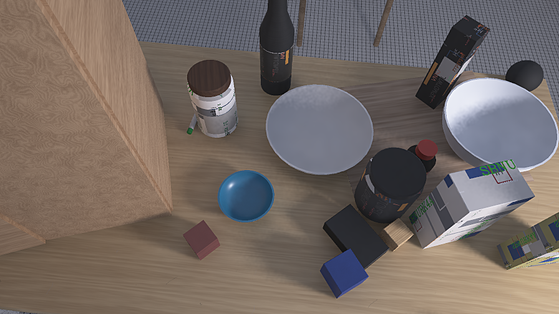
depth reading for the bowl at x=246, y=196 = 63.4 cm
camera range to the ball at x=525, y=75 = 71.5 cm
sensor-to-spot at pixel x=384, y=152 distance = 56.0 cm
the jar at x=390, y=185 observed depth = 53.4 cm
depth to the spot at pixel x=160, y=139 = 62.9 cm
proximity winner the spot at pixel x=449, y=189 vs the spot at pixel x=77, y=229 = the spot at pixel x=449, y=189
